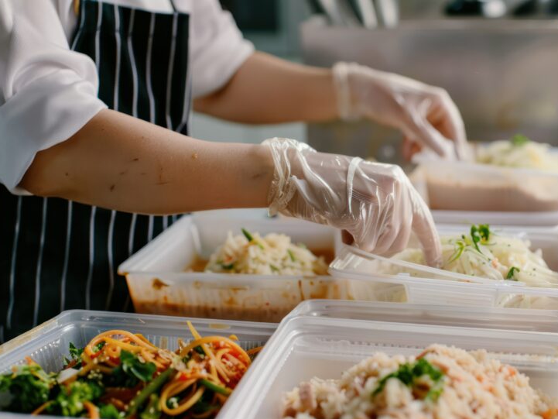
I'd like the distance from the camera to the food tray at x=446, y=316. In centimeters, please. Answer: 70.2 cm
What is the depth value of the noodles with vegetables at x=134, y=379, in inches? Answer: 25.0 in
